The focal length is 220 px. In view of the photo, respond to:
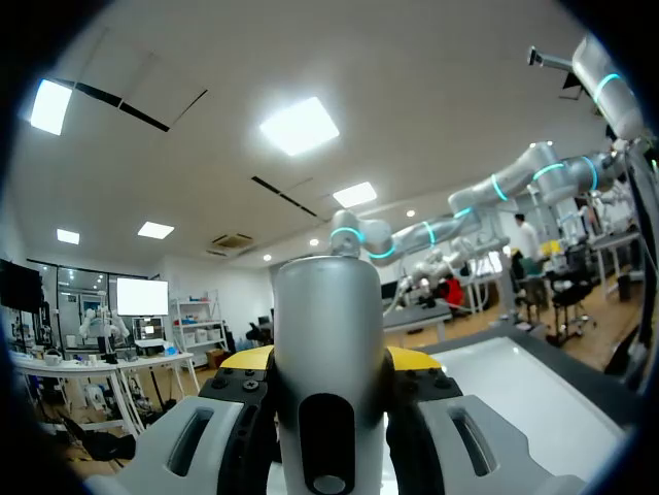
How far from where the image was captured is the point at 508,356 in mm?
400

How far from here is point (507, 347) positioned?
0.46 meters

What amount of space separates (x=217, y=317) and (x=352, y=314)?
5.49 meters

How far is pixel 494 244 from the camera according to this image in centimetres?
163.5

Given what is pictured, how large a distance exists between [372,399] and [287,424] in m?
0.04

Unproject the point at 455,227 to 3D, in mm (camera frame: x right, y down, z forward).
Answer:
(439, -101, 702)

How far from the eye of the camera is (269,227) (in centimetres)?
404.2

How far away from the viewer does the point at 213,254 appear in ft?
14.94

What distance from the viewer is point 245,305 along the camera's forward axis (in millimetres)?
5339

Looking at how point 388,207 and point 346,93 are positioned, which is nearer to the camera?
point 346,93

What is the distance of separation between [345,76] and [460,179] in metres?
3.05

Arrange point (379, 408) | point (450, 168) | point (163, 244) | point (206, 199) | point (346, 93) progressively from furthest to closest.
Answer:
point (163, 244)
point (450, 168)
point (206, 199)
point (346, 93)
point (379, 408)

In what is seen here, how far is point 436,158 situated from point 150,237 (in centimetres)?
498.7

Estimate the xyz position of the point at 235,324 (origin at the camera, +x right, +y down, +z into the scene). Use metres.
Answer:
(-2.494, 1.738, 4.898)

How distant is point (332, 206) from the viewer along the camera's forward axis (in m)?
3.79

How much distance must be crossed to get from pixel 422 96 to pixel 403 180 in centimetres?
171.9

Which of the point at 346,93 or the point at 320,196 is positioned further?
the point at 320,196

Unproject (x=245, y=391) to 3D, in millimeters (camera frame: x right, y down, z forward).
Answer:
(-31, 48, 62)

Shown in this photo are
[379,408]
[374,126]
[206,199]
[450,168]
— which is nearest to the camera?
[379,408]

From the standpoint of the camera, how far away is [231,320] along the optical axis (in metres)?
4.85

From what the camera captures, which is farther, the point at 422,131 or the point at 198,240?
the point at 198,240

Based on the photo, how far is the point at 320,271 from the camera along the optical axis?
0.08 meters

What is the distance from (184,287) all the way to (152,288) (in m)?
2.93
